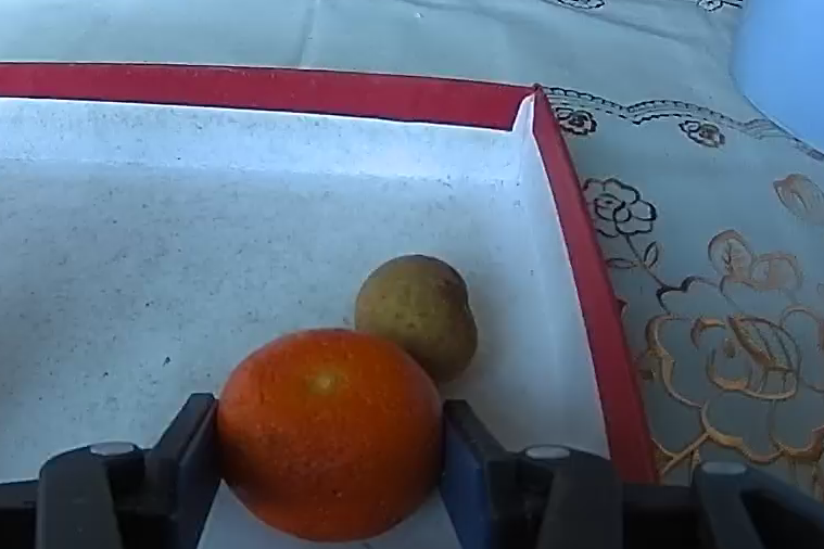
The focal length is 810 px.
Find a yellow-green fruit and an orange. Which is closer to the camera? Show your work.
Yellow-green fruit: pixel (415, 297), depth ≈ 17.5 cm
Orange: pixel (330, 420), depth ≈ 12.3 cm
Comparison: 12.3 < 17.5
Closer: orange
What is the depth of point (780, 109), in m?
0.301
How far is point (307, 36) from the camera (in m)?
0.354
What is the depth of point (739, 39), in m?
0.333
